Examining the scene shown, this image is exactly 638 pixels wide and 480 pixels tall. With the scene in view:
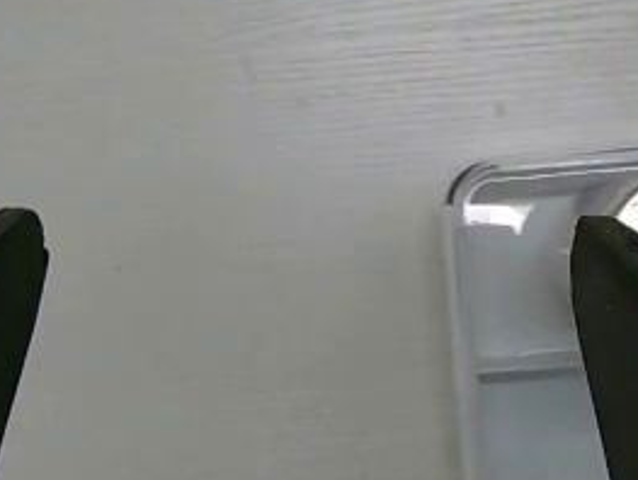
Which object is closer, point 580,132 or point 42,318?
point 580,132

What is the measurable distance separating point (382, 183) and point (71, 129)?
0.501 feet

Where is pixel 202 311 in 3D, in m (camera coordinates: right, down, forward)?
(-0.054, 0.032, 0.449)

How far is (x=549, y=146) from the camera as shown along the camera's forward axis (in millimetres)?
424

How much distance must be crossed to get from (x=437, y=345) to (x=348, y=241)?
6.1cm

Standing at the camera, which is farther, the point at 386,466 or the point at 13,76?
the point at 13,76

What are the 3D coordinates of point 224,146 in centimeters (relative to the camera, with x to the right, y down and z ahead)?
(-4.4, -4.4, 44.7)

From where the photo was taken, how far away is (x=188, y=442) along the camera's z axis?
45.0cm

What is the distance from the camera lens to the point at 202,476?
0.449 metres

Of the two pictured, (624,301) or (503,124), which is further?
(503,124)

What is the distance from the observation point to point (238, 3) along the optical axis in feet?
1.464

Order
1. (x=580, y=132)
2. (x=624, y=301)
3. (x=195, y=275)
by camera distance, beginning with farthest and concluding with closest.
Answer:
(x=195, y=275) > (x=580, y=132) > (x=624, y=301)

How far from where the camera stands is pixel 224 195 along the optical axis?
447 mm

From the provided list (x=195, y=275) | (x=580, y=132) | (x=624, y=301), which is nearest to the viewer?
(x=624, y=301)

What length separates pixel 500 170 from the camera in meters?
0.381

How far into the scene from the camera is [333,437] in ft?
1.441

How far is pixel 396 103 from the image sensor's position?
43.4cm

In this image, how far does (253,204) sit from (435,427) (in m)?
0.129

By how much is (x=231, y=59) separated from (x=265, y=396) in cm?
15.7

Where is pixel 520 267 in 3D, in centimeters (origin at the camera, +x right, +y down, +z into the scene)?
(8.8, 1.2, 41.8)

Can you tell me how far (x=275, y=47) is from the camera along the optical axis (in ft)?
1.455

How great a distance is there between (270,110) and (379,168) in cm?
5.8

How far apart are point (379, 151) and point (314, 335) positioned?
0.291 ft
